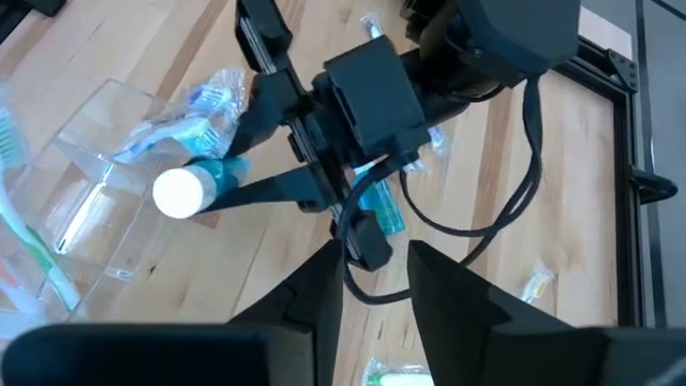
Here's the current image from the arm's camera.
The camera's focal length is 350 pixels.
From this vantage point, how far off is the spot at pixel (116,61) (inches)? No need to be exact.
13

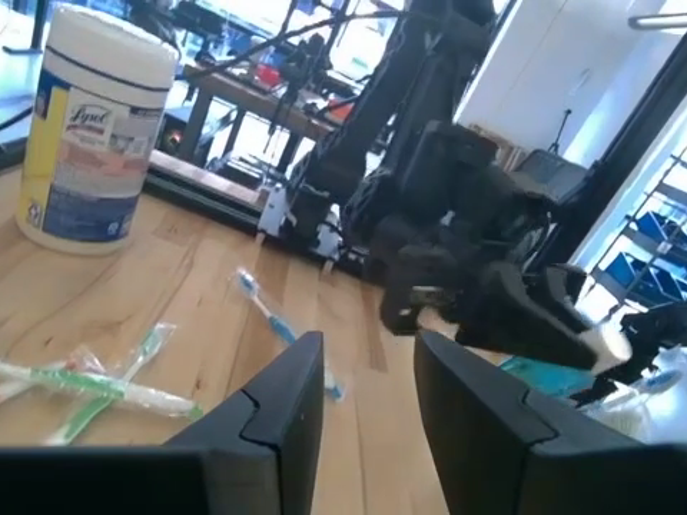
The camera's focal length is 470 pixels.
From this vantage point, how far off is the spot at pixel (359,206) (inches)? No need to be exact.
17

